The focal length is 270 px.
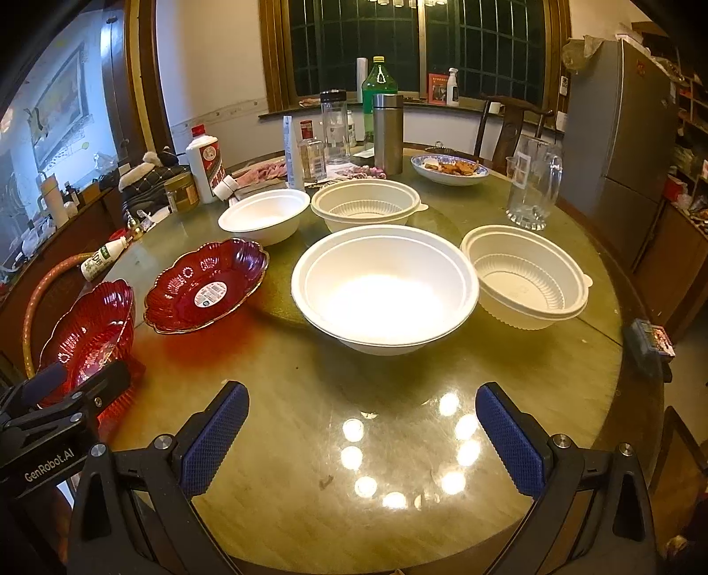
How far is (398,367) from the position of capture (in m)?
0.26

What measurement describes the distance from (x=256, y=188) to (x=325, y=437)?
494 mm

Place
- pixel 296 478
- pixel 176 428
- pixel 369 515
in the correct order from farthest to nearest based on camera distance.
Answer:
pixel 176 428
pixel 296 478
pixel 369 515

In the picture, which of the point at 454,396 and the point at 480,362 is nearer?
the point at 454,396

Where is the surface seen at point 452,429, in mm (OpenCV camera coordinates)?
(78, 107, 209)

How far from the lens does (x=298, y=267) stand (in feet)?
0.74

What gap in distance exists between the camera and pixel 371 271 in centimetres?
29.1

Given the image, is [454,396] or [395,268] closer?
[454,396]

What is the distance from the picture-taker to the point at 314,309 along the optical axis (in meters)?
0.21

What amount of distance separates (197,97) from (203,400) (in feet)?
6.74

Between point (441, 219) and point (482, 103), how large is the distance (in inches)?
60.83

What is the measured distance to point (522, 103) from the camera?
862mm

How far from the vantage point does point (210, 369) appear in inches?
10.12

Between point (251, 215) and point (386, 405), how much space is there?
0.33 meters

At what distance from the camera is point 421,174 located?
0.53 meters

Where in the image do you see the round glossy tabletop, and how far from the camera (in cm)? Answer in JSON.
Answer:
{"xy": [398, 442], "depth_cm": 20.4}

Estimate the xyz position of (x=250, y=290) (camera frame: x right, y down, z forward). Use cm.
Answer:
(-10.8, -1.3, 25.1)

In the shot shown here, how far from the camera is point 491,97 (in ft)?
3.34
